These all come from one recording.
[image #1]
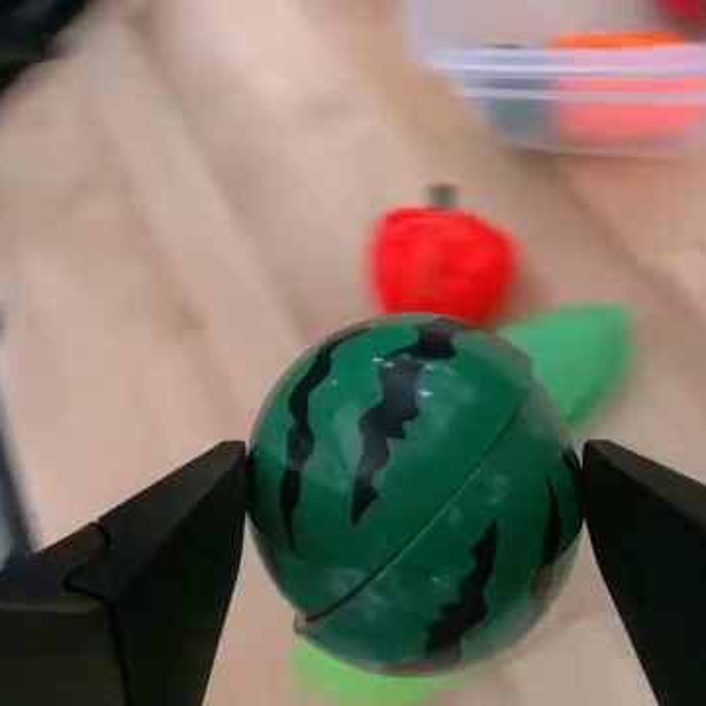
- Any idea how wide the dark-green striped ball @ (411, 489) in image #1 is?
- 52 mm
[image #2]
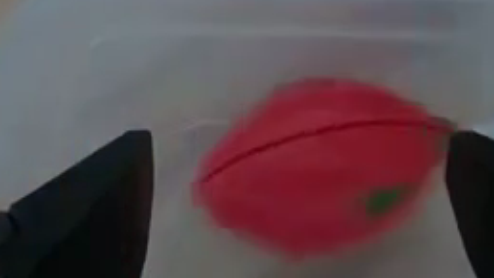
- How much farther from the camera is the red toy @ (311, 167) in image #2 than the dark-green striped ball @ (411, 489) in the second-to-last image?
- 73 mm
